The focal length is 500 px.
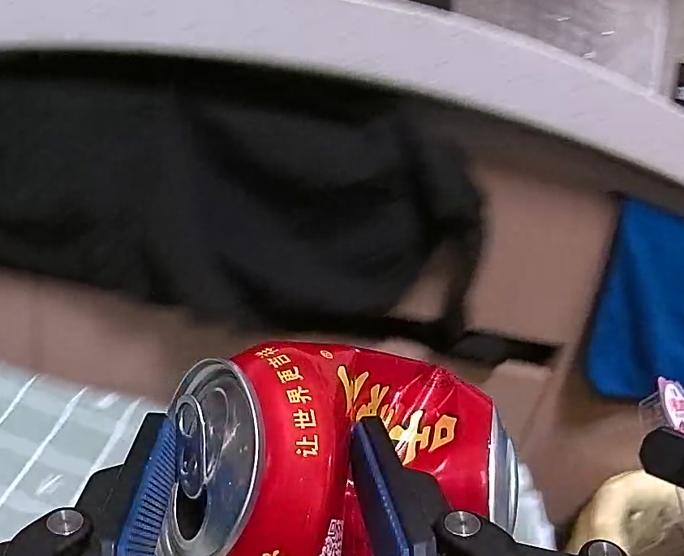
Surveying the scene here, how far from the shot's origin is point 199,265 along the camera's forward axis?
30.6cm

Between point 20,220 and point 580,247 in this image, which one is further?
point 580,247

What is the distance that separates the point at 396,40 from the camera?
0.922 feet

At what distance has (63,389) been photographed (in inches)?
14.34

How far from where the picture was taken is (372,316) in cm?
36.8

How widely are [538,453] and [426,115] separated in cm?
31.1

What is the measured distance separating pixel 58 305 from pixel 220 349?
0.140 meters

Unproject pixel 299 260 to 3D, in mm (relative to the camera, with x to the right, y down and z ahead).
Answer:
(-29, -12, 342)

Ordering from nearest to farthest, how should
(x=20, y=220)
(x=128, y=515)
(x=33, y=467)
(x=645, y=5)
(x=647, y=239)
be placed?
(x=128, y=515) → (x=33, y=467) → (x=20, y=220) → (x=647, y=239) → (x=645, y=5)

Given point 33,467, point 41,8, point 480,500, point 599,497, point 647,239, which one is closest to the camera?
point 480,500

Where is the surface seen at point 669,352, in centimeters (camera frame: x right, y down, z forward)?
(30.1, 6.3, 37.8)

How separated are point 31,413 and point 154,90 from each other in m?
0.265

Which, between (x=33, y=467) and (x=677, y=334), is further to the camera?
(x=677, y=334)

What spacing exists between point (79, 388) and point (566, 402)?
42.3 centimetres

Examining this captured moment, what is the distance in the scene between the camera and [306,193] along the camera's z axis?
12.79 inches

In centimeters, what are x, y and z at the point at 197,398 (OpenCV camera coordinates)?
(-3.5, 2.9, 11.6)

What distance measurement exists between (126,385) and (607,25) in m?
1.034

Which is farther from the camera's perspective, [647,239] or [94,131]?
[647,239]

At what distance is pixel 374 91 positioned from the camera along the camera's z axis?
30.6 cm

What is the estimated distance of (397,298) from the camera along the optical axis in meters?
0.353

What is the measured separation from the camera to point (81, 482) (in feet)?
0.936

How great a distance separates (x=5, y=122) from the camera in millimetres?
291

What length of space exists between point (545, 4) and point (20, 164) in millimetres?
919
